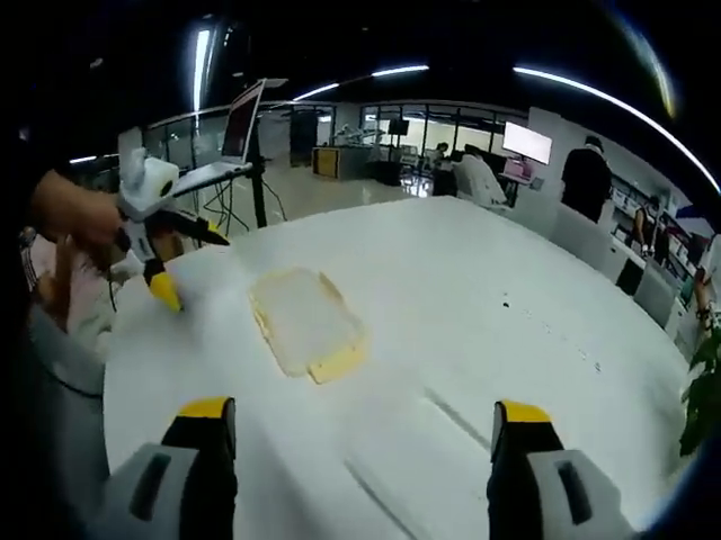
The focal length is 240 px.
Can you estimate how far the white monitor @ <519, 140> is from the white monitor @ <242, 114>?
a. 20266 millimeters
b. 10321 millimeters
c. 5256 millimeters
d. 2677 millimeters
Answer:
d
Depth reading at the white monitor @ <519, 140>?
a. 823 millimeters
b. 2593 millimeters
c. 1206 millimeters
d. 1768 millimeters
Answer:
d
